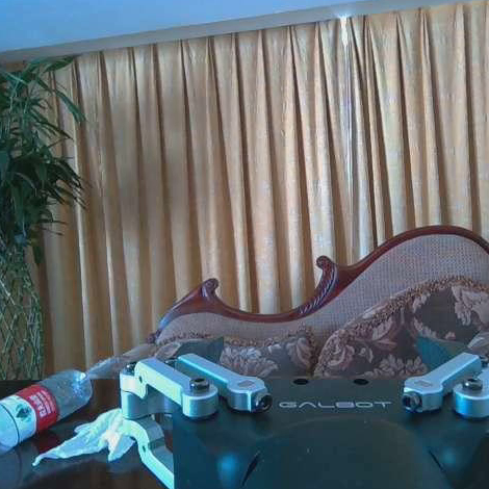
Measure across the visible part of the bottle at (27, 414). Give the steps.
True span ≈ 5.9 cm
Edge pixels: (17, 393), (36, 432)
Span in the image = sqrt((36 - 17)^2 + (432 - 393)^2) = 43 px
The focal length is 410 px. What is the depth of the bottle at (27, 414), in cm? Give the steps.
Depth = focal length * true span / span in the image = 410 * 5.9 / 43 = 56.3 cm
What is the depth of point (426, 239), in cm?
183.3
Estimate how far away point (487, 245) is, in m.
1.81
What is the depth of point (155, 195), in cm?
256.5
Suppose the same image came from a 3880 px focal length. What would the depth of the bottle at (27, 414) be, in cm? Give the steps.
Depth = focal length * true span / span in the image = 3880 * 5.9 / 43 = 532.4 cm
